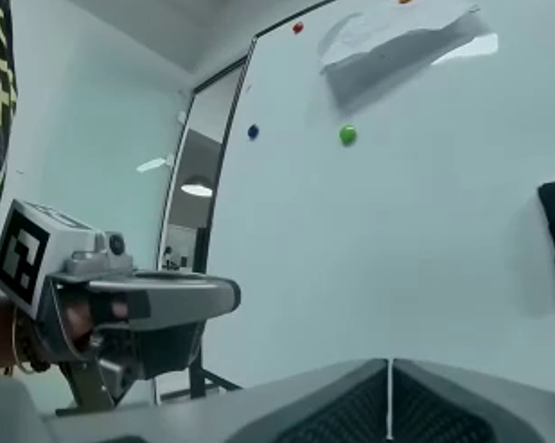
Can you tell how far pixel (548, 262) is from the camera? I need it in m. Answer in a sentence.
Pixel (548, 262) is at a depth of 0.189 meters.
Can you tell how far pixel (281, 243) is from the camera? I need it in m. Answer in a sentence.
Pixel (281, 243) is at a depth of 0.481 meters.
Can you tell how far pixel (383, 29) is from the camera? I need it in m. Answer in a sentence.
Pixel (383, 29) is at a depth of 0.474 meters.
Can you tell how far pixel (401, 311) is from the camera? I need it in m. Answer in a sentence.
Pixel (401, 311) is at a depth of 0.300 meters.
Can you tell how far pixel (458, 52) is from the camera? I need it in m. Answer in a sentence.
Pixel (458, 52) is at a depth of 0.347 meters.
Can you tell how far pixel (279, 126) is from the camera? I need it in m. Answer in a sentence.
Pixel (279, 126) is at a depth of 0.598 meters.
